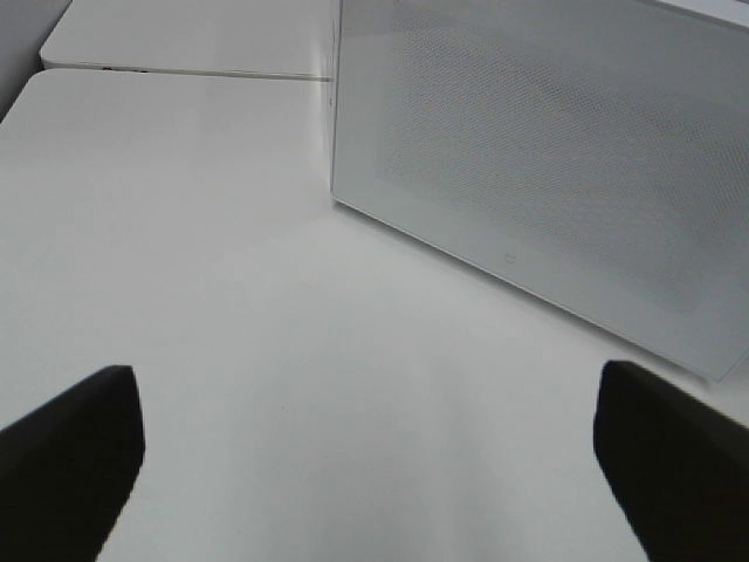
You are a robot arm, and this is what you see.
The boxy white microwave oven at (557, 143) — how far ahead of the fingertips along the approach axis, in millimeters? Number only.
258
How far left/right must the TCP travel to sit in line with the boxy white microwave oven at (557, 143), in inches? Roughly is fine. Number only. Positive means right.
+5
